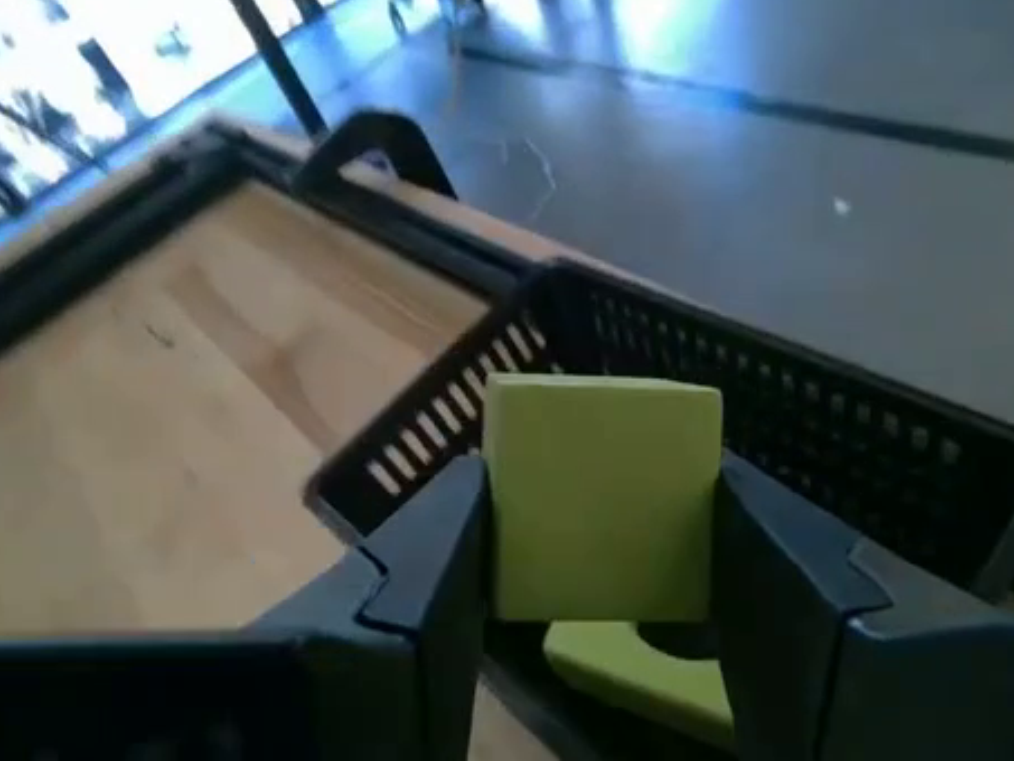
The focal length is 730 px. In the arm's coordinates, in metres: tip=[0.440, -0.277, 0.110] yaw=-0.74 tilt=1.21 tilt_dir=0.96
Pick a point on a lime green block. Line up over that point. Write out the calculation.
Lime green block: pixel (605, 500)
Where the gripper would land: (593, 483)
Offset right in the image: about 0.004 m
Offset up in the image: about -0.011 m
Image right, in the arm's axes = (cos(yaw), sin(yaw)) = (cos(-0.74), sin(-0.74)) = (0.738, -0.674)
Image up, in the arm's axes = (-sin(yaw), cos(yaw)) = (0.674, 0.738)
Move = offset right * image right + offset up * image up = 0.004 * (0.738, -0.674) + (-0.011) * (0.674, 0.738) = (-0.004, -0.011) m
Goal = tip + move = (0.440, -0.277) + (-0.004, -0.011) = (0.436, -0.288) m
Length of the move = sqrt((-0.004)^2 + (-0.011)^2) = 0.012 m
Already lined up (within 0.02 m)? 0.012 < 0.02, so yes
